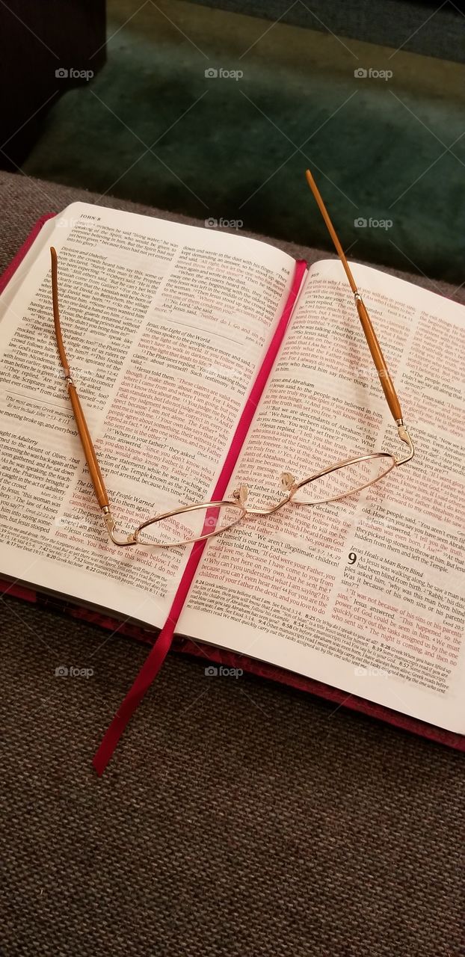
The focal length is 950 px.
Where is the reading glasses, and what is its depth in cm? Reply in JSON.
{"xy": [236, 505], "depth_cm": 39.8}
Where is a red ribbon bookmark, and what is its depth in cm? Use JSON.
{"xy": [199, 547], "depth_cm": 40.0}
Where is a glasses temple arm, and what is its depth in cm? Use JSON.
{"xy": [75, 395], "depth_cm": 42.0}
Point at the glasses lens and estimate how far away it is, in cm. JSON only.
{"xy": [190, 525], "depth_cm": 40.0}
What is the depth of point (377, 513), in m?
0.403
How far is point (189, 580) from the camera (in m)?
0.395
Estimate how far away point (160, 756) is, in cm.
38.1
